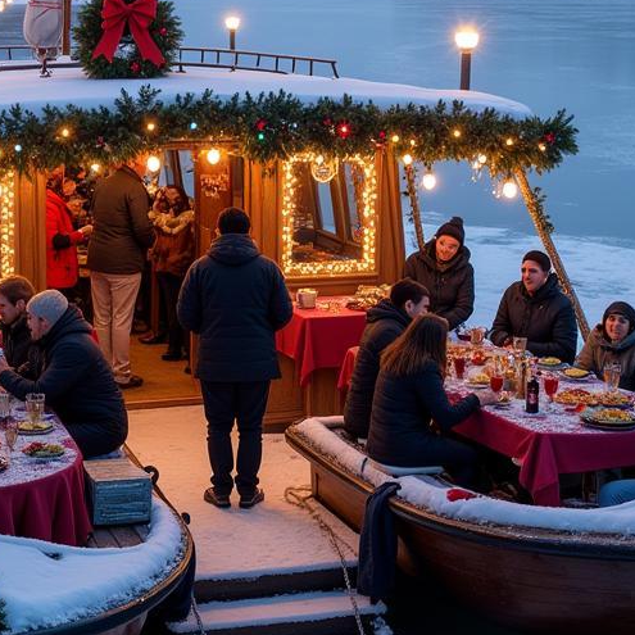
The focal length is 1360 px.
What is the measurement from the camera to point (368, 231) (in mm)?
11035

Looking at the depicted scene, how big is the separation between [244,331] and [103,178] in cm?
262

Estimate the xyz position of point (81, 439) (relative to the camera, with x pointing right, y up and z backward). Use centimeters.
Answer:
(-131, -68, -751)

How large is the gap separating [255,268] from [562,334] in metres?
2.38

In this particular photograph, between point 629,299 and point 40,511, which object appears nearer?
point 40,511

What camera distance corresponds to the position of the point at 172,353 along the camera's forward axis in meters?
12.2

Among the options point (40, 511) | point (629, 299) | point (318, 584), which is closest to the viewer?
point (40, 511)

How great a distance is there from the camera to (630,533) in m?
6.57

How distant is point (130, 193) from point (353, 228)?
6.17 feet

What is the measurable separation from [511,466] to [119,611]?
3.30 m

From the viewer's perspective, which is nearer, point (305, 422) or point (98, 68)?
point (305, 422)

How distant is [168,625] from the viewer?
727 centimetres

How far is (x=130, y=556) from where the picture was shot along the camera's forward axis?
20.6 feet

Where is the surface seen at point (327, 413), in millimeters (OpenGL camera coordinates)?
(78, -742, -10502)

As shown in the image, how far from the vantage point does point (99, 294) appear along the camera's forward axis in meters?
10.8

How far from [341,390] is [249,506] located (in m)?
1.62

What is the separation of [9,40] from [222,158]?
47.7 meters

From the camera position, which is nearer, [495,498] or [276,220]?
[495,498]

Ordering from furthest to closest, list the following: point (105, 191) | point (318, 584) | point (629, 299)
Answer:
point (629, 299)
point (105, 191)
point (318, 584)

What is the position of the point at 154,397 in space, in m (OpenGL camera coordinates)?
(-1.33, -0.65, -11.04)

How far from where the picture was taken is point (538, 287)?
9653 millimetres

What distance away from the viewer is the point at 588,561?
6.65 m

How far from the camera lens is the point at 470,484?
7.98 m
